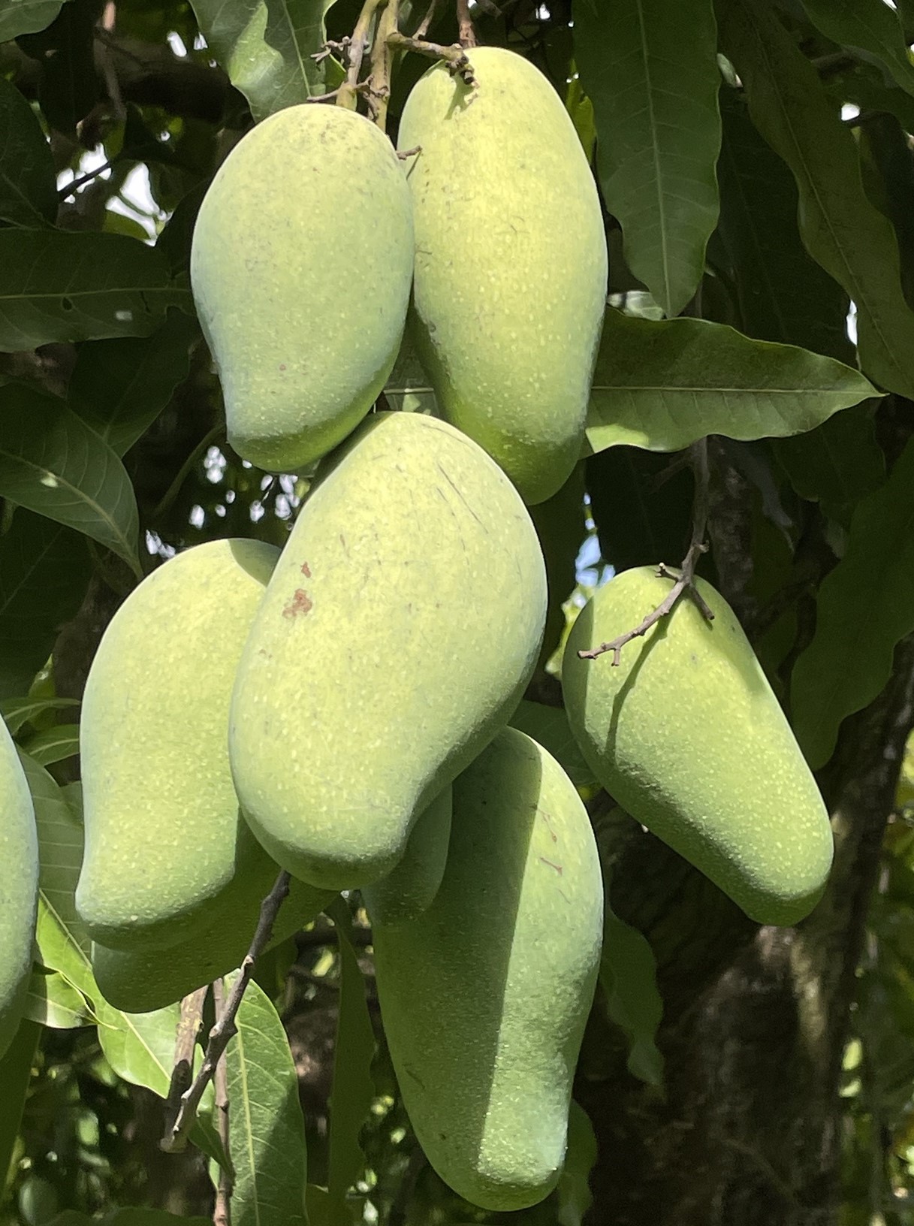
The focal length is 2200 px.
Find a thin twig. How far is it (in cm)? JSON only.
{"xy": [225, 1022], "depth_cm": 61.9}
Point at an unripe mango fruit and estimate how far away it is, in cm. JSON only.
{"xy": [384, 649], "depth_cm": 53.4}
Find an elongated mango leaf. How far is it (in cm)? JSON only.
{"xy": [708, 386], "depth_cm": 72.7}
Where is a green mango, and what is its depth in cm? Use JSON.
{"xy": [498, 979], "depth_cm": 59.7}
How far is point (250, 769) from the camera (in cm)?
52.8
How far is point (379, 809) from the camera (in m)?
0.53
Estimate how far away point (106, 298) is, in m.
0.89
